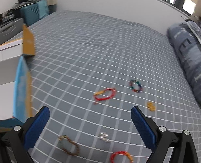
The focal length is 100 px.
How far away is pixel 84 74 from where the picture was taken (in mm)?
417

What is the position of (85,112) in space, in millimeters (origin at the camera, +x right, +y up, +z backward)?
(-46, -98, -300)

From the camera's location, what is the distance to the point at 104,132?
26.7cm

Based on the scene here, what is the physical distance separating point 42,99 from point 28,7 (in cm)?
105.5

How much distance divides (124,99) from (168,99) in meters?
0.238

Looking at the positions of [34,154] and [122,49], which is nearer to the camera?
[34,154]

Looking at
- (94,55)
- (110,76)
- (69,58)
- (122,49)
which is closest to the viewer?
(110,76)

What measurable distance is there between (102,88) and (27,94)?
0.886 feet

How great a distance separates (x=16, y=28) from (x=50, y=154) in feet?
3.613

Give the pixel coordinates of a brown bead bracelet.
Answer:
(70,145)

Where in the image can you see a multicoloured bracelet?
(135, 86)

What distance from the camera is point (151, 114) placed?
32.9 cm

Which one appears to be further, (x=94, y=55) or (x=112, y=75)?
(x=94, y=55)

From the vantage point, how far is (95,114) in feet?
0.991

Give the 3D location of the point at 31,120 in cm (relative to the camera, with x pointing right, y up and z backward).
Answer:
(-6.0, -3.6, -6.8)

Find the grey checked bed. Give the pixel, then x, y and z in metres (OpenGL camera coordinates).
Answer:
[96,51], at (-0.018, 0.170, -0.554)

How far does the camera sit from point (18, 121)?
16.0 centimetres

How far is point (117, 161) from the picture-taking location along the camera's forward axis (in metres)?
0.213

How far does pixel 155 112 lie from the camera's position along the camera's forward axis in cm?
33.5

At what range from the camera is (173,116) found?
32.4 cm

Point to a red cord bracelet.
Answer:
[121,159]
